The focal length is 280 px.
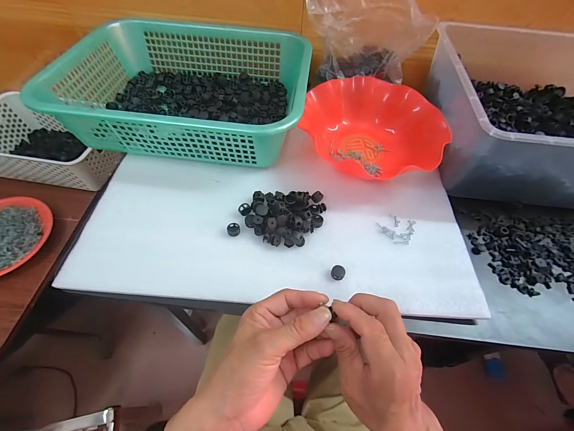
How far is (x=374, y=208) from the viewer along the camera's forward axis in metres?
0.418

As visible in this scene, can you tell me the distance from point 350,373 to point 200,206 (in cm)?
28.5

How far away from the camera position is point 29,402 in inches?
30.25

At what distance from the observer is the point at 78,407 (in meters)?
0.843

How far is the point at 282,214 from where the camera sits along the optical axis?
1.222ft

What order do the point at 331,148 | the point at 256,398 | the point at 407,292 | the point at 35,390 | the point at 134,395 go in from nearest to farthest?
the point at 256,398 < the point at 407,292 < the point at 331,148 < the point at 35,390 < the point at 134,395

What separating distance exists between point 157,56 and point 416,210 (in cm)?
58.4

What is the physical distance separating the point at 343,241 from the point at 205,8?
0.497 metres

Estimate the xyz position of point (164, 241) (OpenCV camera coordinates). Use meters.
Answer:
(-0.164, 0.035, 0.372)

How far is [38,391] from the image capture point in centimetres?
79.2

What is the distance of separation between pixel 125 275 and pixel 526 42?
31.92 inches

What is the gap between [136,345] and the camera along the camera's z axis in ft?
3.135

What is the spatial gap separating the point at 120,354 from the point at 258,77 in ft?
3.185

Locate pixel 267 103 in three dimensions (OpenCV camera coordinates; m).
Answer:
(-0.036, -0.209, 0.520)

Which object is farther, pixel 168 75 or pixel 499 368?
pixel 499 368

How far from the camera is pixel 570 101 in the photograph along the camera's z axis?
501 millimetres

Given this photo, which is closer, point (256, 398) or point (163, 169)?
point (256, 398)

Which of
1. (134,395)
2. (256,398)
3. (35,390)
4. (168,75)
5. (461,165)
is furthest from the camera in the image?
(134,395)

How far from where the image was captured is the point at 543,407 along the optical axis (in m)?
0.948

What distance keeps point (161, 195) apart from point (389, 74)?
0.433 metres

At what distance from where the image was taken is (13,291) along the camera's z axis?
1.671ft

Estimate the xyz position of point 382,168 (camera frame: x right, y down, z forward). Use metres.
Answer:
(0.160, -0.079, 0.465)

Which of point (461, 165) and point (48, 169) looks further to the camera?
point (48, 169)
